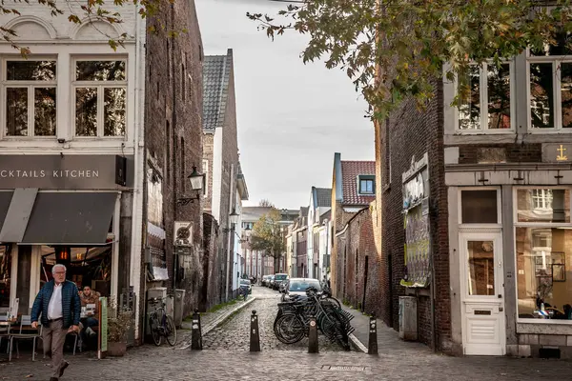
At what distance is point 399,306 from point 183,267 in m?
8.62

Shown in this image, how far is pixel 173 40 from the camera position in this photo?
77.1ft

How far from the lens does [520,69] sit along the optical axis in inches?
631

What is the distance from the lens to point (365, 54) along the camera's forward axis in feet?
39.2

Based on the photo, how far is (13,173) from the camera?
17297mm

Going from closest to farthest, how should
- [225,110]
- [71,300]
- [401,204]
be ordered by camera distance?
[71,300]
[401,204]
[225,110]

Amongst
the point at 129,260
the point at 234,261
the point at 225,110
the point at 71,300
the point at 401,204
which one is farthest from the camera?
the point at 234,261

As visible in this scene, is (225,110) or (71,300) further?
(225,110)

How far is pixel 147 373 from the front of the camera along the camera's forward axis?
42.1 ft

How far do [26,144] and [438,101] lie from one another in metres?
9.04

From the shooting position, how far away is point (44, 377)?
40.3 feet

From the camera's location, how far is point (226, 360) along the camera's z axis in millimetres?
14789

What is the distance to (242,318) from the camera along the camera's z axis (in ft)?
94.0

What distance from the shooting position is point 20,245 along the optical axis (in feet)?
55.6

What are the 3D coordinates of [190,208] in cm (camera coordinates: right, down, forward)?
(-341, 63, 2788)

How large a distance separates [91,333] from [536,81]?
1055cm

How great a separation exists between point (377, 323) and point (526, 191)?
9770 millimetres

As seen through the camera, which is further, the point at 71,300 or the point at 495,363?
the point at 495,363

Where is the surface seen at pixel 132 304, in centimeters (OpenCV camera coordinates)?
(-331, 245, 1688)

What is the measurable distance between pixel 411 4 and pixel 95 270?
967 cm

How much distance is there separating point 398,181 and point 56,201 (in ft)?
31.2

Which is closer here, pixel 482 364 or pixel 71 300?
pixel 71 300

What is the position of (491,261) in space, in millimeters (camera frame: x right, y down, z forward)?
(4175, 1443, 15930)
